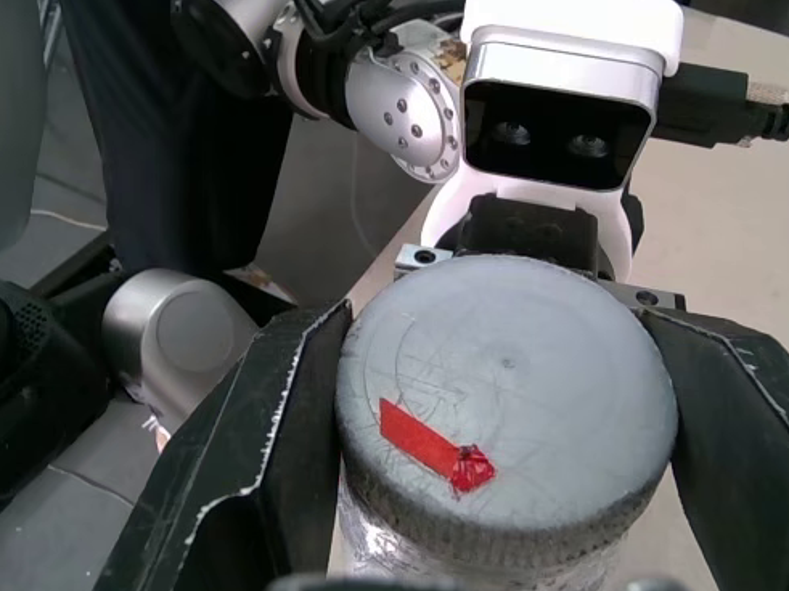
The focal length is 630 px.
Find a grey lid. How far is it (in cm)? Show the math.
Position in the image: (505, 350)
Edges: (338, 410), (675, 410)
Apparent size = 675 - 338 = 337 px
Actual size ≈ 4.5 cm
Distance from the camera = focal length * actual size / apparent size = 630 * 4.5 / 337 = 8.4 cm
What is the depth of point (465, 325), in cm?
9.2
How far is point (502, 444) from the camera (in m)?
0.078
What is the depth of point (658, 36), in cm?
12.8
